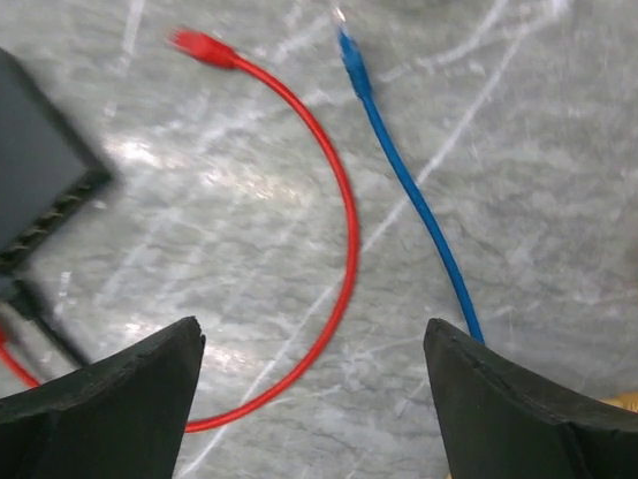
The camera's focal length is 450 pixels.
[request] From the wrist camera's view, on which side of the gripper, right or left, could another object sit without sharing the red plug located at <195, 43>'s side?
A: left B: right
[reply] B
[request] Seen from the wrist camera, if a straight sideways move brings the gripper against the red plug located at <195, 43>, which side of the red plug located at <195, 43>, right or left, gets touched?
A: left B: right
[reply] B
